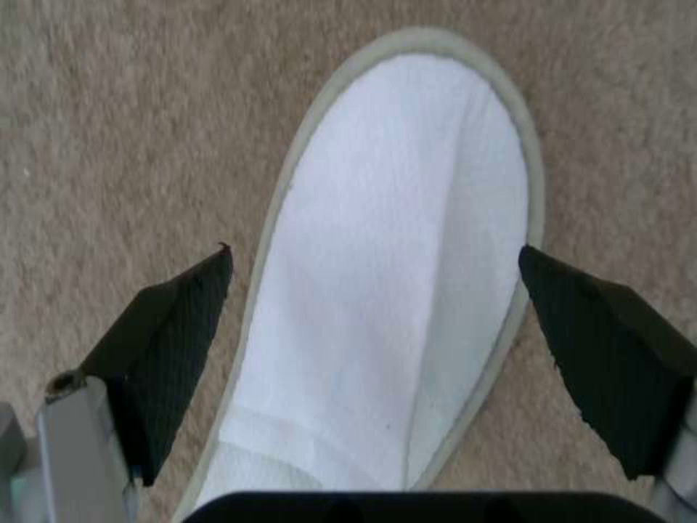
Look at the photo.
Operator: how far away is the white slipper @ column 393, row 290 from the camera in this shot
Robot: 15.1 cm
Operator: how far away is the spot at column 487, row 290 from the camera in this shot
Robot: 15.1 cm
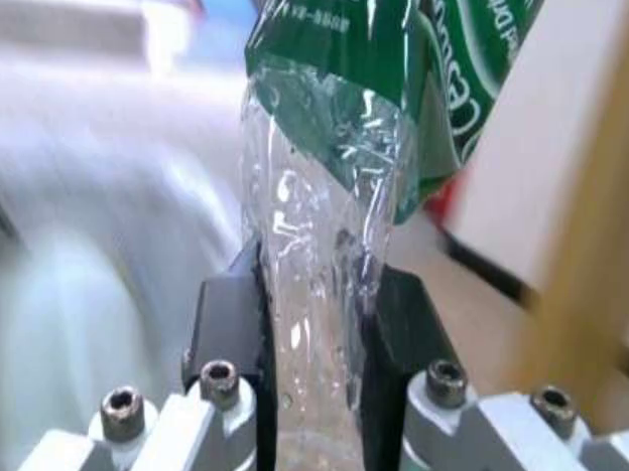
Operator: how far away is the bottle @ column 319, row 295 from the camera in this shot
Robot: 10.3 cm
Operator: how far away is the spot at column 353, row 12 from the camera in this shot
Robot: 10.7 cm
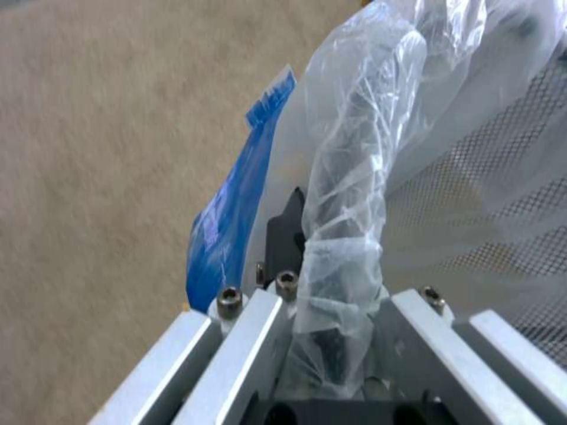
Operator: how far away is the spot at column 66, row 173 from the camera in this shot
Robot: 47.2 cm
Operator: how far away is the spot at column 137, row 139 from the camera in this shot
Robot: 55.5 cm
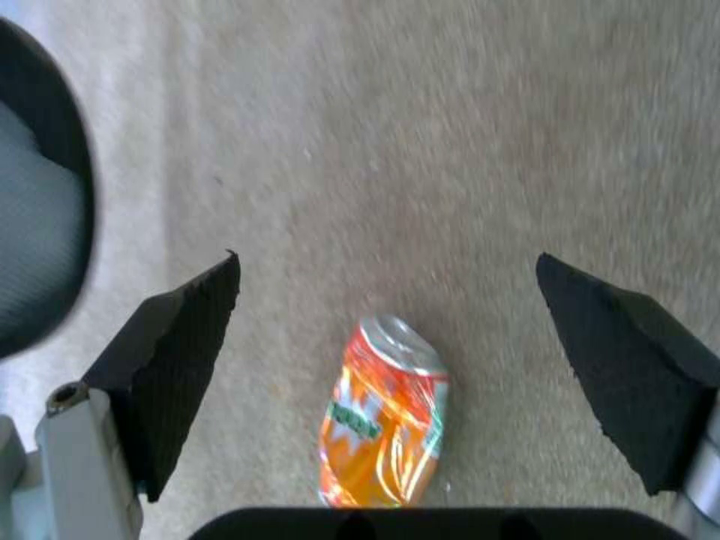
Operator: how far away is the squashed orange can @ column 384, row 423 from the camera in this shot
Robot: 20.6 cm
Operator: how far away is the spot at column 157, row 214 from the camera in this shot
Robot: 40.0 cm
